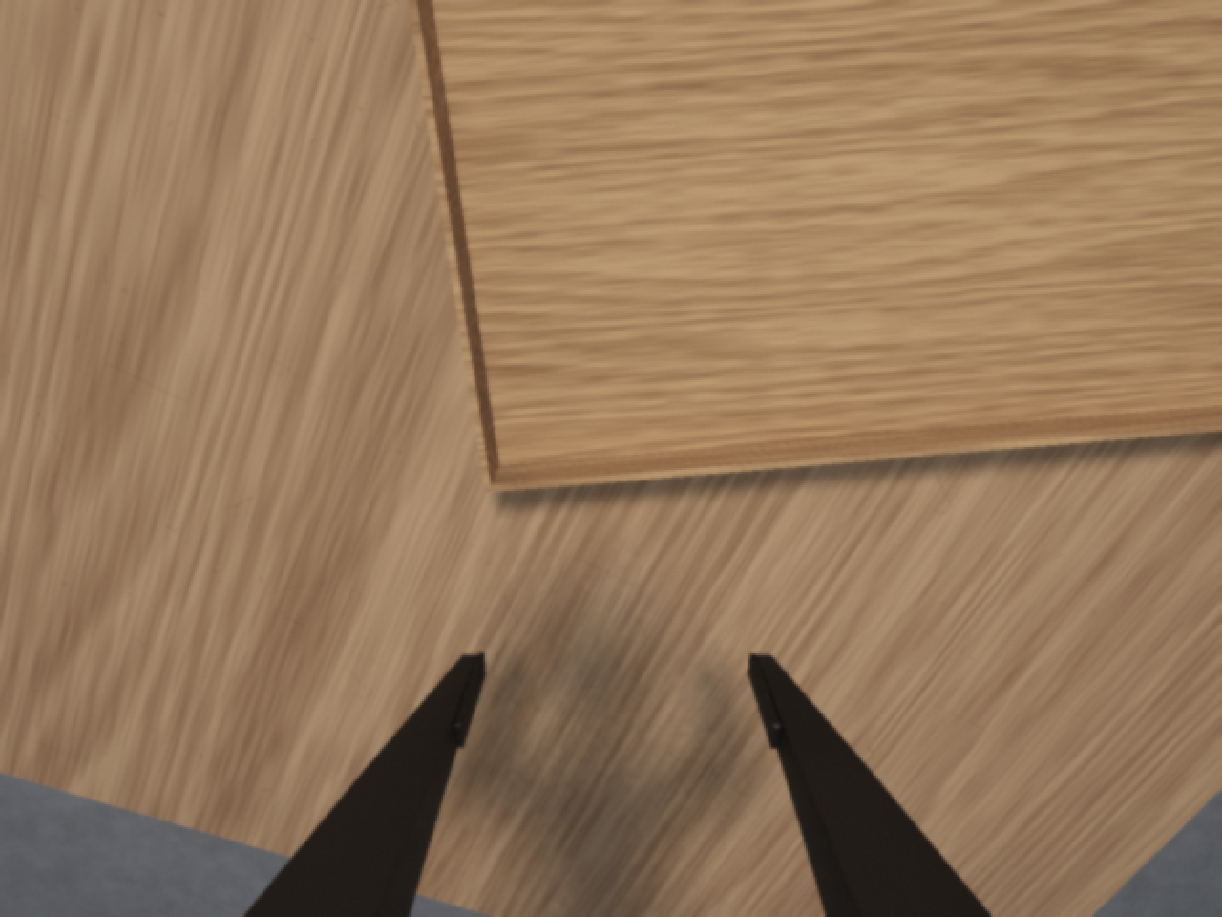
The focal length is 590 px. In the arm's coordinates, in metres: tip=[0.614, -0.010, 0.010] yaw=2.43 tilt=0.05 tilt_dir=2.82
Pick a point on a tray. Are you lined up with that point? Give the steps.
Tray: pixel (823, 228)
Going straight down, the gripper lands at: (609, 559)
Offset right in the picture ≈ 0.066 m
Offset up in the picture ≈ 0.114 m
Picture right, in the arm's axes = (cos(yaw), sin(yaw)) = (cos(2.43), sin(2.43)) = (-0.757, 0.653)
Picture up, in the arm's axes = (-sin(yaw), cos(yaw)) = (-0.653, -0.757)
Move = offset right × picture right + offset up × picture up = 0.066 × (-0.757, 0.653) + 0.114 × (-0.653, -0.757) = (-0.124, -0.043) m
New position = tip + move = (0.614, -0.010) + (-0.124, -0.043) = (0.490, -0.053) m
Length of the move = √((-0.124)² + (-0.043)²) = 0.131 m
Lined up (within 0.02 m)? 0.131 ≥ 0.02, so no
